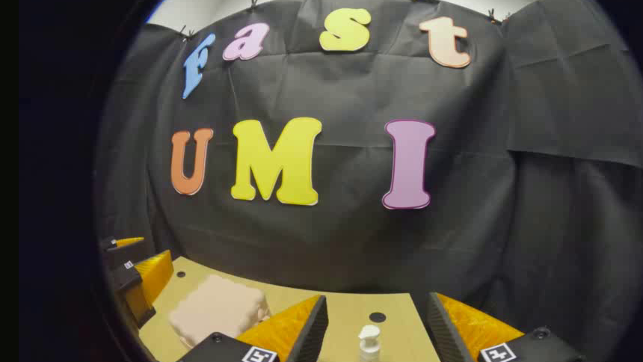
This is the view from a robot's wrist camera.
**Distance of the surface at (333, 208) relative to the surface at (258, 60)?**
724 mm

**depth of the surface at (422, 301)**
735 mm

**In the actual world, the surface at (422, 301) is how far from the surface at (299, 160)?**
752 mm

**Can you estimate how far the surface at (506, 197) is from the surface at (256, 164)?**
921 mm

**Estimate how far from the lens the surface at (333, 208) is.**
742 mm

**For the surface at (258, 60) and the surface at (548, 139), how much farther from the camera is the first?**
327 mm

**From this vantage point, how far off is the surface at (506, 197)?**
664 mm

